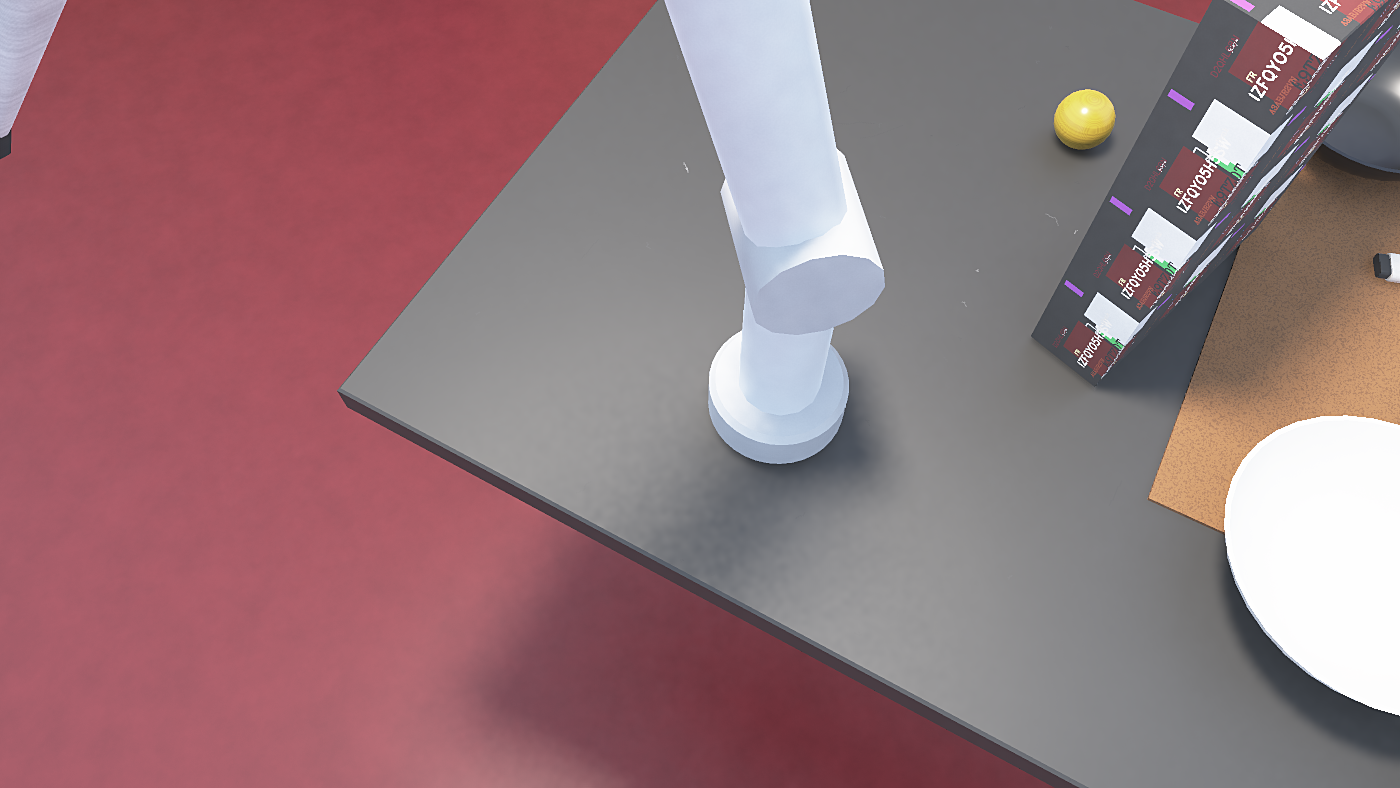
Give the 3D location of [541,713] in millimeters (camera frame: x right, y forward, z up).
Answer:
(-207, 1373, -418)

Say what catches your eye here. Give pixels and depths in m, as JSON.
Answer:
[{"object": "plug", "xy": [1387, 266], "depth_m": 0.727}]

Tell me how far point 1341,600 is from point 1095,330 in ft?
0.692

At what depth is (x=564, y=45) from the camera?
6.405 ft

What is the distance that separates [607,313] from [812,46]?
0.344 meters

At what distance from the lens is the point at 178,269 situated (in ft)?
5.592

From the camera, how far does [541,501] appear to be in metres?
0.656

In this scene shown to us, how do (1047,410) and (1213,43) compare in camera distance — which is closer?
(1213,43)

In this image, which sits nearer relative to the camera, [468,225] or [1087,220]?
[1087,220]

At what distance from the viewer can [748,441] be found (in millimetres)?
643

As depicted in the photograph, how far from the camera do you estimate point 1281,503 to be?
64.0 centimetres

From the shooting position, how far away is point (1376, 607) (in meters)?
0.616

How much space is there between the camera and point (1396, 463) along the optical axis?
2.066 ft

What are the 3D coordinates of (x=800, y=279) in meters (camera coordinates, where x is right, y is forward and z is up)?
(0.047, 0.493, 0.054)

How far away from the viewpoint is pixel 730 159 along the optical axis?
1.447 ft

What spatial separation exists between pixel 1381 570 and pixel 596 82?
63.0cm

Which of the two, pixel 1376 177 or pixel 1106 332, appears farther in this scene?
pixel 1376 177

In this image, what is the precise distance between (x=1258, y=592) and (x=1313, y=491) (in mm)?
81
